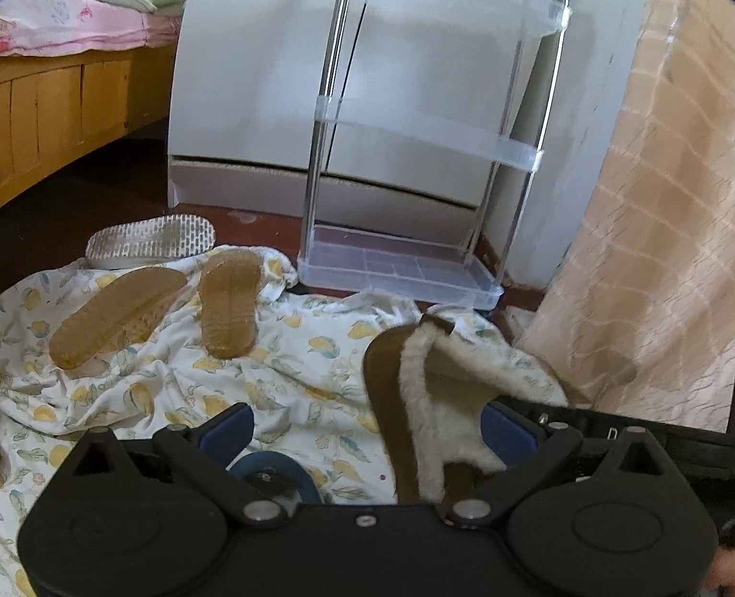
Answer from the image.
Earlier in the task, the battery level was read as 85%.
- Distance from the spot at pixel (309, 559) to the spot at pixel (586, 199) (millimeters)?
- 689mm.
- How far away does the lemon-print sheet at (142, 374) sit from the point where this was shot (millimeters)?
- 331mm.
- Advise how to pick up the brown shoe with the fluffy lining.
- Grip it gently by one side of its edge and lift slowly, so the soft lining isn't crushed.
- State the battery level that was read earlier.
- The battery level was read as 85%.
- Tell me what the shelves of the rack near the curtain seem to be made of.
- They seem to be made of translucent plastic.
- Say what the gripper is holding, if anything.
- Nothing, as far as can be seen.
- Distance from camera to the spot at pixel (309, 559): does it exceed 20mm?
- Yes.
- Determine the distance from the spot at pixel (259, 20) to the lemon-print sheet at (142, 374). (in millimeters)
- 625mm.
